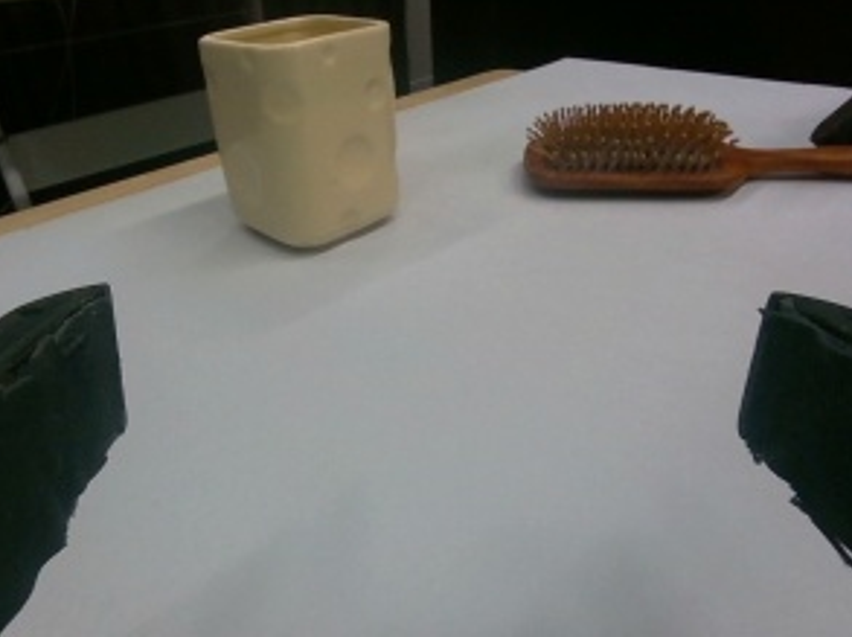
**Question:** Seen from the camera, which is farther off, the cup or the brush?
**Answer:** The brush.

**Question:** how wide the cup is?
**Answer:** 9.8 centimeters.

